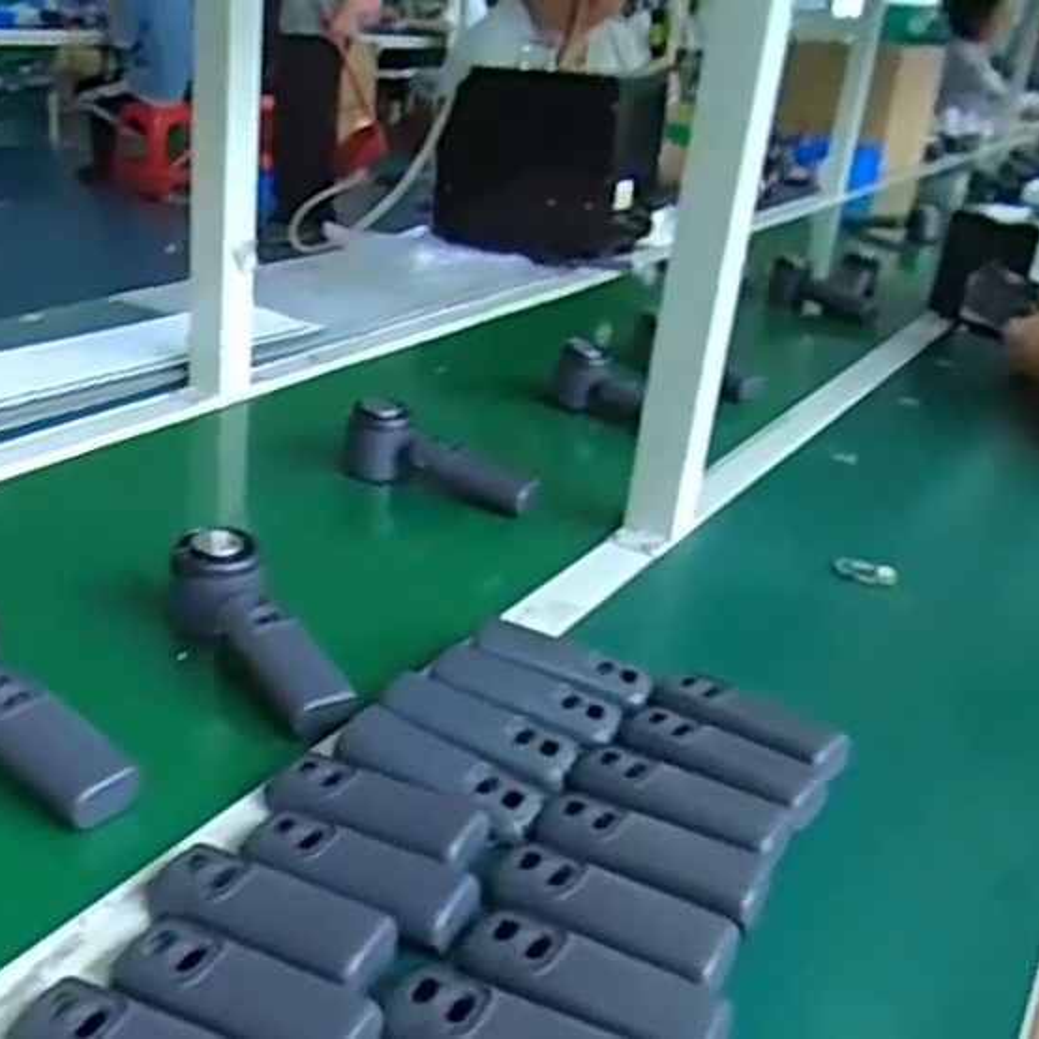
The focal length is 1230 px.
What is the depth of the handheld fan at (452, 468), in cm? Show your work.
Opposite edges: (344, 434), (536, 480)
Physical size ~ 15.6 cm
Size in pixels = sqrt((536 - 344)**2 + (480 - 434)**2) = 197 px
Depth = focal length * physical size / size in pixels = 1230 * 15.6 / 197 = 97.4 cm
